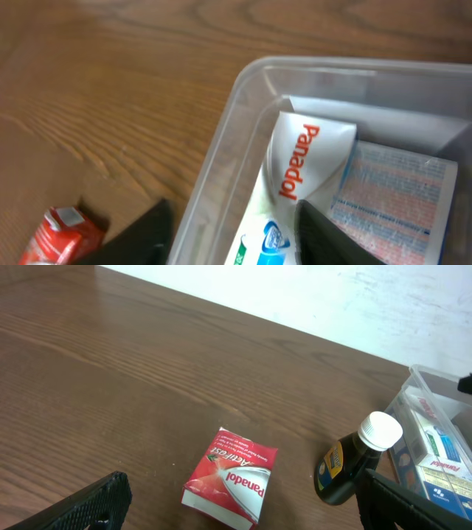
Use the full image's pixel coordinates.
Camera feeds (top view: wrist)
Tell me which way, left or right, the TCP should go for the white Panadol box at (x=302, y=166). right
How far ahead, along the approach direction, is the white Panadol box at (x=302, y=166) from the gripper fingers? 4.8 cm
